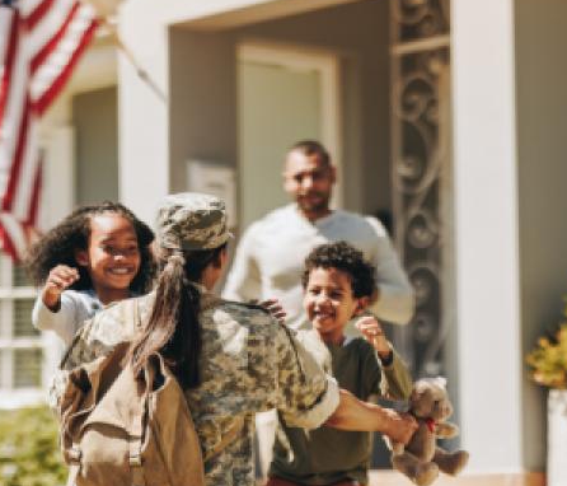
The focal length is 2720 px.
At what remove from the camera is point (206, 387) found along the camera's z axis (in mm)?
7612

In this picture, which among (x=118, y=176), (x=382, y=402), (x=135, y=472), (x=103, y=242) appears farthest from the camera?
(x=118, y=176)

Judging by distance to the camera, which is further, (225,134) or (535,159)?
(225,134)

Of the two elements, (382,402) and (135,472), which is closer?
(135,472)

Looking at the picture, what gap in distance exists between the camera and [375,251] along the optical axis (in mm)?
12250

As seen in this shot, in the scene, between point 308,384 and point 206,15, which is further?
point 206,15

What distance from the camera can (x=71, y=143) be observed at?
1993cm

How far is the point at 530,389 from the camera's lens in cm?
1348

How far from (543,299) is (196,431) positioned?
6.26m

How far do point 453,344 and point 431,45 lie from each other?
187 cm

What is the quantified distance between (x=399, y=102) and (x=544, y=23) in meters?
3.55

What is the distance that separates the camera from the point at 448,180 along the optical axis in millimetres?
16827

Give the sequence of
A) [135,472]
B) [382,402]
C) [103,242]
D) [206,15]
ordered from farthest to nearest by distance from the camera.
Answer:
[206,15] → [382,402] → [103,242] → [135,472]

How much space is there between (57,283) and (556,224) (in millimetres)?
4992

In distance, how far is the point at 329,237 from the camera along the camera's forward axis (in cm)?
1237

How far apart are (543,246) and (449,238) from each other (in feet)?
10.6

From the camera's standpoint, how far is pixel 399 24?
17332 mm

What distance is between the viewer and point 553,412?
13.4 m

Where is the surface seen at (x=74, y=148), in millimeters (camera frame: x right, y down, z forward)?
(-1534, -695, 19985)

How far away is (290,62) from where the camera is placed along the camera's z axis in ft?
58.1

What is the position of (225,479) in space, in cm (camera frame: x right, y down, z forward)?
(-16, 66, 766)

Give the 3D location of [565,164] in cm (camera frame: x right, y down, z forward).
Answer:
(144, -40, 1387)

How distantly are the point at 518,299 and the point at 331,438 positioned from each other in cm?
362
